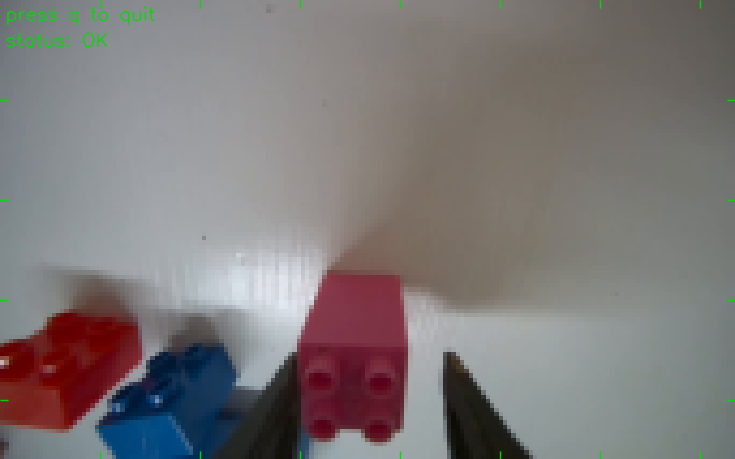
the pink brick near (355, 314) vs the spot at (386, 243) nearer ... pink brick near (355, 314)
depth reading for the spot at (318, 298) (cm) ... 8.9
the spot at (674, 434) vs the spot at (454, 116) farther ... spot at (674, 434)
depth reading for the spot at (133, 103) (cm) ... 8.5
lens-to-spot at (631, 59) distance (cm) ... 8.6
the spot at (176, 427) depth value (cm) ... 9.4
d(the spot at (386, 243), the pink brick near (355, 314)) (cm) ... 3.1
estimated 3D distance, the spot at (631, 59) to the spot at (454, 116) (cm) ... 6.0
